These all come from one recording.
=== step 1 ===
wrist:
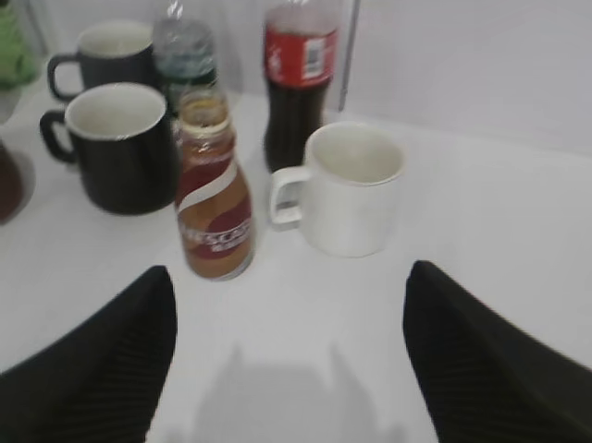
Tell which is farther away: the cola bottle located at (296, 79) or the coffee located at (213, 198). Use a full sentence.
In terms of distance to the camera, between the cola bottle located at (296, 79) and the coffee located at (213, 198) the larger belongs to the cola bottle.

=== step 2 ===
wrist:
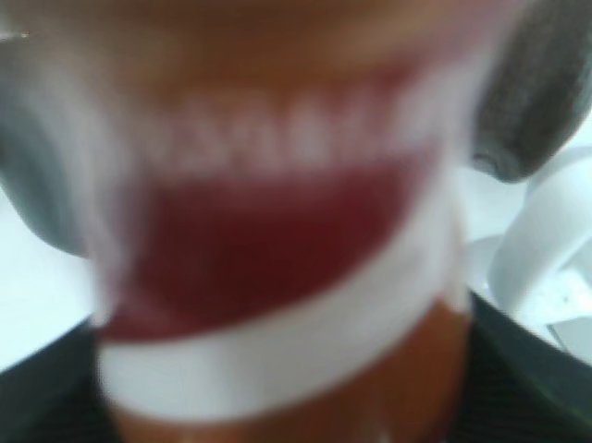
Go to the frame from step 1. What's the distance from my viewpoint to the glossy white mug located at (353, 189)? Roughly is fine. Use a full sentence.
From the lens, the glossy white mug located at (353, 189) is about 31 centimeters away.

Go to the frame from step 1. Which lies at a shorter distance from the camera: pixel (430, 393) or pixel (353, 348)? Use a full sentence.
Out of pixel (430, 393) and pixel (353, 348), closest to the camera is pixel (430, 393).

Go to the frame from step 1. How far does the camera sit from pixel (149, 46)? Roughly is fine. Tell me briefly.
Pixel (149, 46) is at a depth of 44 centimeters.

